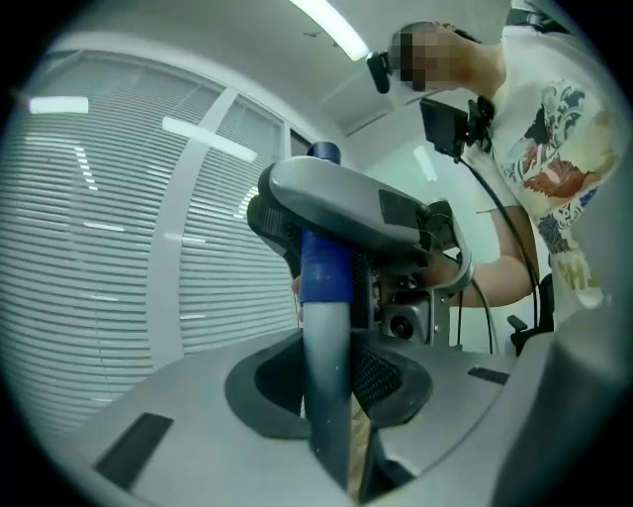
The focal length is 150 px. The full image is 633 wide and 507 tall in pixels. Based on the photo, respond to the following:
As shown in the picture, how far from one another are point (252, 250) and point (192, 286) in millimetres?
237

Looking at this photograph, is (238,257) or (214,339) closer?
(214,339)

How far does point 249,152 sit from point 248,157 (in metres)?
0.041

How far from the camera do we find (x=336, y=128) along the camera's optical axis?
194.1 centimetres

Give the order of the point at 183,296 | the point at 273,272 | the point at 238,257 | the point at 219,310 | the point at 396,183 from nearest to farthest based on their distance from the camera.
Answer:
the point at 183,296, the point at 219,310, the point at 238,257, the point at 273,272, the point at 396,183

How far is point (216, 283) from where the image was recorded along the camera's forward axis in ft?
1.297

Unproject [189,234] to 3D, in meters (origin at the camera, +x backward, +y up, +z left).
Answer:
(-0.367, 0.059, 0.393)

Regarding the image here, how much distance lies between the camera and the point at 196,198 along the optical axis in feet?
1.313

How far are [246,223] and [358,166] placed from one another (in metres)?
2.082

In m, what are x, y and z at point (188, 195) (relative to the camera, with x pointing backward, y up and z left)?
(-0.377, 0.190, 0.427)

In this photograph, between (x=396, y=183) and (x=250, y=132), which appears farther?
(x=396, y=183)

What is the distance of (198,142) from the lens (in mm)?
421

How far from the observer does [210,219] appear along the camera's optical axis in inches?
16.78

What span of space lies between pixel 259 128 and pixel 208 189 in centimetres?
60.4

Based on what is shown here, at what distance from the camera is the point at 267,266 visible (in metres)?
0.549

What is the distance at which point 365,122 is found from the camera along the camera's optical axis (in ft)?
6.579

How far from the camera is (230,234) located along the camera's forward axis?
0.472m

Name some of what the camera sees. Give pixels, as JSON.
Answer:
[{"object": "grey pole", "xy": [324, 337]}]
